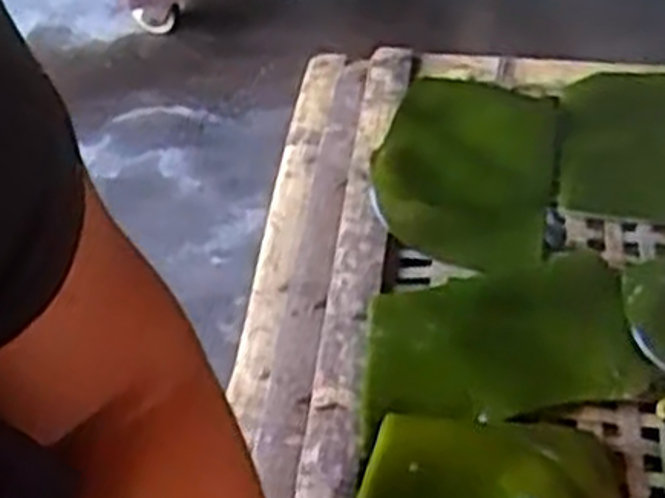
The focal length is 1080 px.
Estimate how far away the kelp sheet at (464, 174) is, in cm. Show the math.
Endpoints: (465, 80), (465, 268)
Real size ~ 14.1 cm
Apparent size = 268 - 80 = 188 px
Distance = focal length * real size / apparent size = 1080 * 14.1 / 188 = 81.0 cm
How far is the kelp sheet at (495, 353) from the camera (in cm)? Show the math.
Endpoints: (364, 420), (661, 376)
Real size ~ 18.5 cm
Apparent size = sqrt((661 - 364)**2 + (420 - 376)**2) = 300 px
Distance = focal length * real size / apparent size = 1080 * 18.5 / 300 = 66.6 cm
